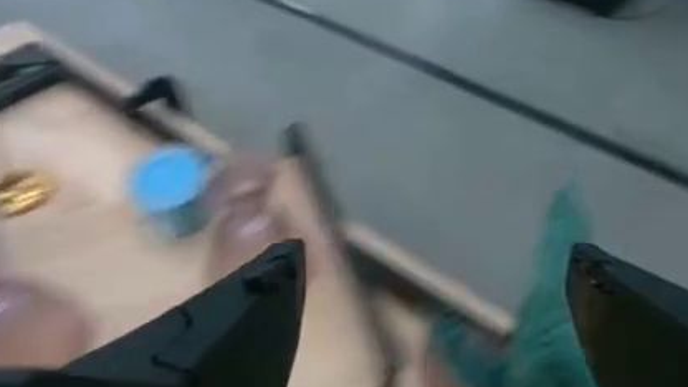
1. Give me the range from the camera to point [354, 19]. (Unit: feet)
Along the camera's viewing axis, point [354, 19] is 8.0 ft out.
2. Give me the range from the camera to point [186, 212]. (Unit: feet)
Along the camera's viewing axis, point [186, 212] is 1.2 ft out.
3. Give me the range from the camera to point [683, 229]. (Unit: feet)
Along the camera's viewing axis, point [683, 229] is 5.2 ft out.
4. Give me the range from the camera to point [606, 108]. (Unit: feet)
Along the camera's viewing axis, point [606, 108] is 6.5 ft out.
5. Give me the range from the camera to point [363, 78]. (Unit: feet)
Along the camera's viewing axis, point [363, 78] is 7.0 ft out.
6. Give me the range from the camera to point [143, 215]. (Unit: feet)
Along the camera's viewing axis, point [143, 215] is 1.3 ft out.
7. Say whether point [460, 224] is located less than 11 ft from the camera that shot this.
Yes.
